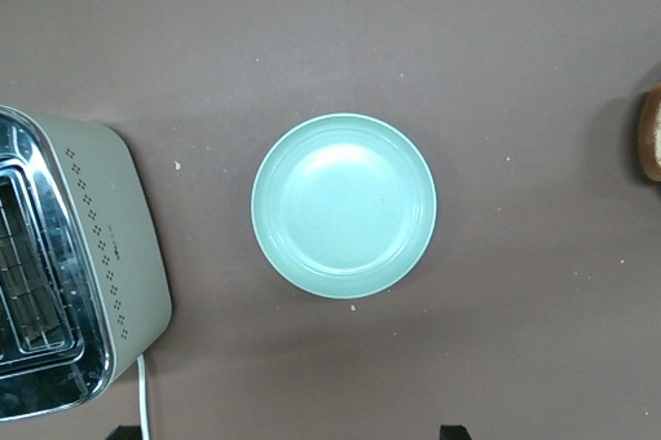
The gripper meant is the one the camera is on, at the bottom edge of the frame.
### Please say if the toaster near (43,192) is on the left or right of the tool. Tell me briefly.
Measured against the claw, the toaster near (43,192) lies left.

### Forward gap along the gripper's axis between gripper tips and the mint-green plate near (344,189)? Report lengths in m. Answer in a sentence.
Along the gripper's pointing direction, the mint-green plate near (344,189) lies ahead of the fingertips by 0.394 m.

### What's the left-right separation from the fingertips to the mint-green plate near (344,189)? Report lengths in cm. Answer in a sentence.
The side offset from the fingertips to the mint-green plate near (344,189) works out to 3.1 cm right.

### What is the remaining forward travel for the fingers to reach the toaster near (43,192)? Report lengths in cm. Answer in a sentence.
Measured along the approach axis, the fingertips are short of the toaster near (43,192) by 22.1 cm.

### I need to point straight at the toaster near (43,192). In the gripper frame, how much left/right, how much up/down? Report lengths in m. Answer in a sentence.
It's 0.203 m left and 0.084 m up in the gripper's frame.

